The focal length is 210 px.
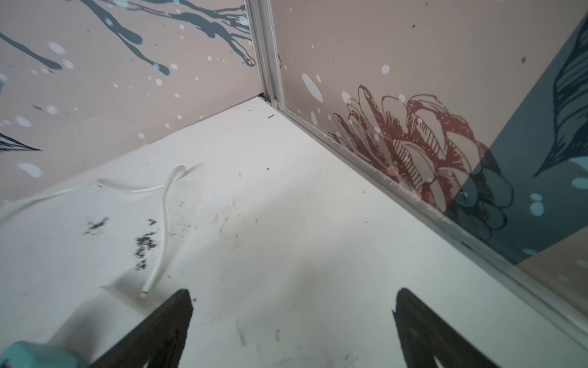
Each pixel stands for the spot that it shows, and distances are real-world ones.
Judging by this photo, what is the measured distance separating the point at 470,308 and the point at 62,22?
1.913 ft

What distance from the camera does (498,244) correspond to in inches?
9.64

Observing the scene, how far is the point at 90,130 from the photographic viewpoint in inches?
14.30

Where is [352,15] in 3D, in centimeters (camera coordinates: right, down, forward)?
(7.2, -18.7, 24.9)

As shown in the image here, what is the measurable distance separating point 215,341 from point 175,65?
1.380 ft

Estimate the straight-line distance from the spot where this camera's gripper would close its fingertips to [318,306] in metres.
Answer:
0.12

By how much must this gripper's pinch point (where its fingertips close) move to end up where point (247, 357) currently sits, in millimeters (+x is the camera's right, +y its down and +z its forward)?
(-38, 91, 82)

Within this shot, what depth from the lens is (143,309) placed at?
0.20 metres

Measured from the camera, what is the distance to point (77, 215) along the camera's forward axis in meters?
0.30

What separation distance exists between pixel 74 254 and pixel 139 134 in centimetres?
23.2

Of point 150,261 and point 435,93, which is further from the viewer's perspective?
point 150,261

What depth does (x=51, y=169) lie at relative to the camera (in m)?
0.36

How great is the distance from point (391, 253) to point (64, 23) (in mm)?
514

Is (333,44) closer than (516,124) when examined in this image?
No

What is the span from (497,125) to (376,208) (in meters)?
0.13

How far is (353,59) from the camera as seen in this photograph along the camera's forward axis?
0.917 feet

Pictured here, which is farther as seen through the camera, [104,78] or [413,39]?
[104,78]

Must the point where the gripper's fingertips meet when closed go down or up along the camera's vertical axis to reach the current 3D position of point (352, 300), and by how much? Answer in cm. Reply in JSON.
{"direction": "down", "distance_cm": 5.6}

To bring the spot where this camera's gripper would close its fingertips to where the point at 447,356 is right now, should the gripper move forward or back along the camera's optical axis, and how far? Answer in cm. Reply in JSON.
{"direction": "back", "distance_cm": 3.1}

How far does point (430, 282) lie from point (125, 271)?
0.33 meters

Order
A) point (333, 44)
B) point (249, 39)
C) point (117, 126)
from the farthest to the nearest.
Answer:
point (249, 39) > point (117, 126) > point (333, 44)

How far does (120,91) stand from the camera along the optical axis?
360mm

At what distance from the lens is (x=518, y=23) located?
0.15 metres

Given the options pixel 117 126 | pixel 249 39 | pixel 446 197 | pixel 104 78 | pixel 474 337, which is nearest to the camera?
pixel 474 337

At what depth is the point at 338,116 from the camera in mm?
364

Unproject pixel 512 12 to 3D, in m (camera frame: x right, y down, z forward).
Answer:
(0.156, -0.112, 0.147)

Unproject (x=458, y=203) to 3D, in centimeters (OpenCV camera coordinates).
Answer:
(20.9, 2.7, 25.9)
